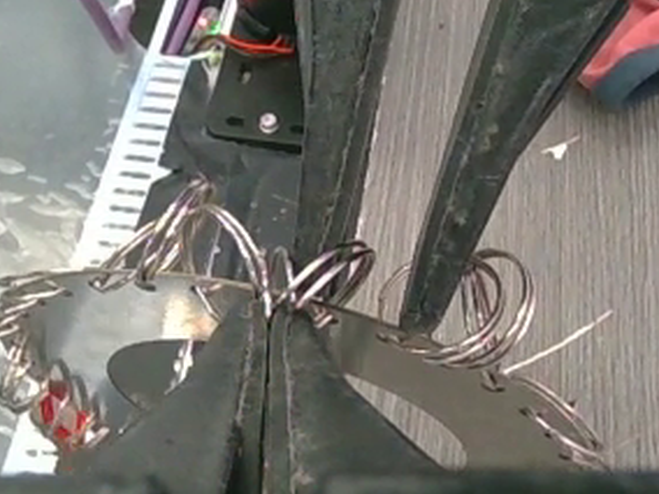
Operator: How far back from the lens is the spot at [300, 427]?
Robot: 9.3 cm
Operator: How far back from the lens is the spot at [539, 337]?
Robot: 43.7 cm
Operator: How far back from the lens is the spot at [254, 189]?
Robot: 47.5 cm
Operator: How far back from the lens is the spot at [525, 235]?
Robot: 46.5 cm
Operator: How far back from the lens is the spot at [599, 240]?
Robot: 46.4 cm
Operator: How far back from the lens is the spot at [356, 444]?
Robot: 8.9 cm
